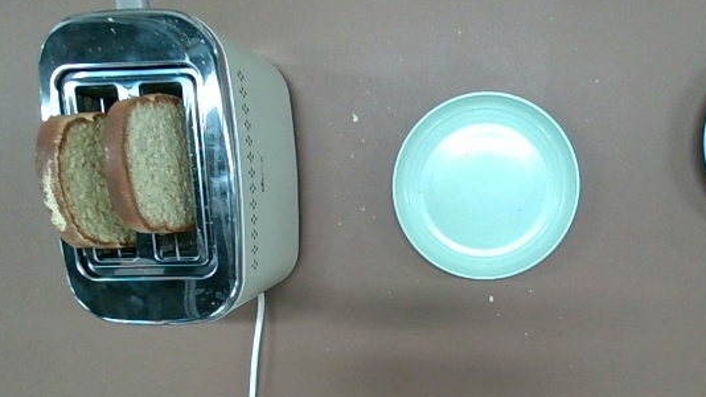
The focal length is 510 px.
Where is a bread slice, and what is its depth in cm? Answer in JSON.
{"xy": [70, 152], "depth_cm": 37.2}
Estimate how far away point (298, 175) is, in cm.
57.9
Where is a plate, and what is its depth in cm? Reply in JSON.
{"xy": [485, 175], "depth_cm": 56.3}
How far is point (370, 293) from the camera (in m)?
0.597
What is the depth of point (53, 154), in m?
0.361
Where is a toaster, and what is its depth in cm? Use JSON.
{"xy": [103, 57], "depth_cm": 39.0}
